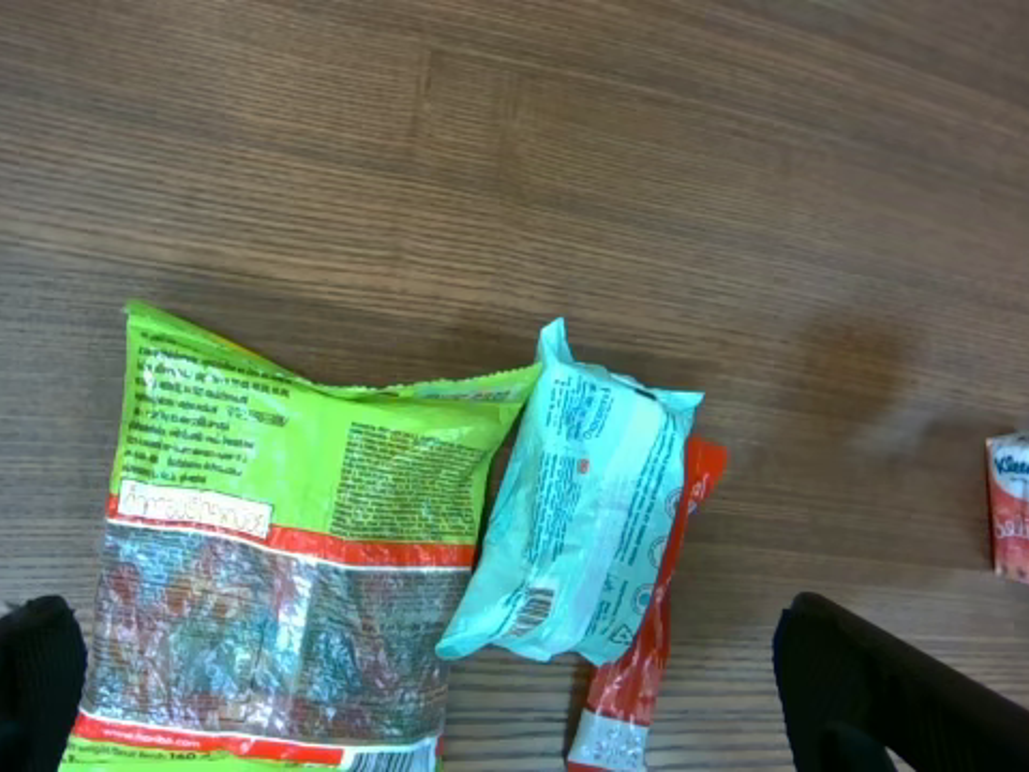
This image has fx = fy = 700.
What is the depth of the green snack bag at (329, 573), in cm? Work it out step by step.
Real size: about 12.1 cm
Edge pixels: (106, 537), (459, 594)
Size in pixels = sqrt((459 - 106)^2 + (594 - 537)^2) = 358 px
Distance = focal length * real size / size in pixels = 700 * 12.1 / 358 = 23.7 cm
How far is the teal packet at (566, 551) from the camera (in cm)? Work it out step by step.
Real size: about 11.0 cm
Edge pixels: (531, 657), (625, 376)
Size in pixels = sqrt((625 - 531)^2 + (657 - 376)^2) = 296 px
Distance = focal length * real size / size in pixels = 700 * 11.0 / 296 = 26.0 cm
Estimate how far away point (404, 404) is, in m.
0.24
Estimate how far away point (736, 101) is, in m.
0.30
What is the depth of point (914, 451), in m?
0.34
